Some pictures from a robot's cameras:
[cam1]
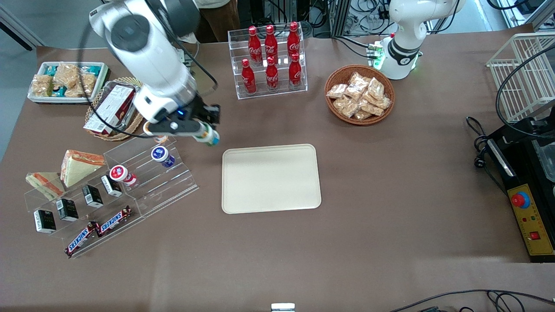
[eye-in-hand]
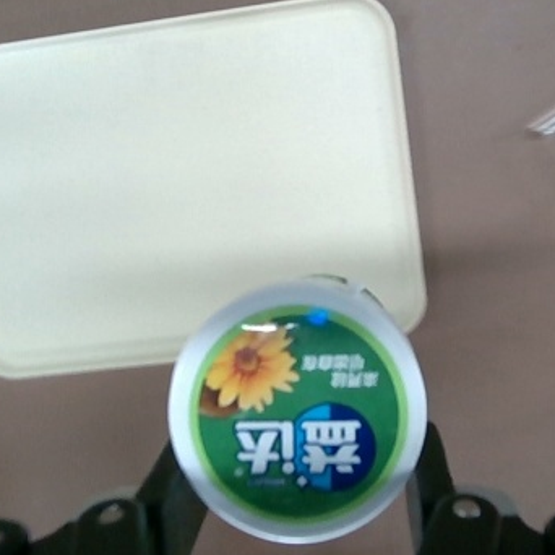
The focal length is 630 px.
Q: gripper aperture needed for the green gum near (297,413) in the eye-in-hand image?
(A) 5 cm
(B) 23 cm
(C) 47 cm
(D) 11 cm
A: A
